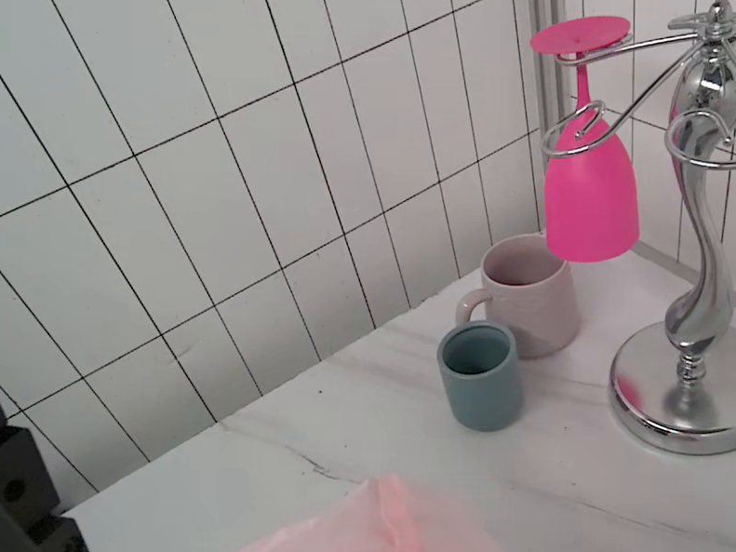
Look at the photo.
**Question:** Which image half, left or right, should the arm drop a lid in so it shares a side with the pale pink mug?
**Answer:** Right.

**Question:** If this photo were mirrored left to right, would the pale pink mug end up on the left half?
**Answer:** Yes.

